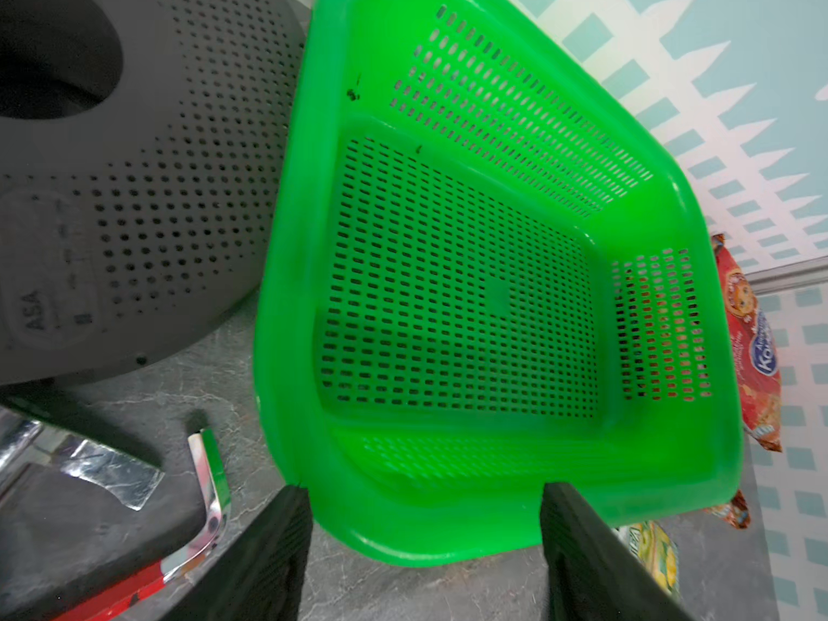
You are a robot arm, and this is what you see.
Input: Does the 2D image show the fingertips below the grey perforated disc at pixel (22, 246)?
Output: yes
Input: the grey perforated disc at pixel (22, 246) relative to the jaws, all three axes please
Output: left: 11.4 cm / up: 5.4 cm / forward: 3.7 cm
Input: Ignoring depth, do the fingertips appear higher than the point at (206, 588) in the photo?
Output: yes
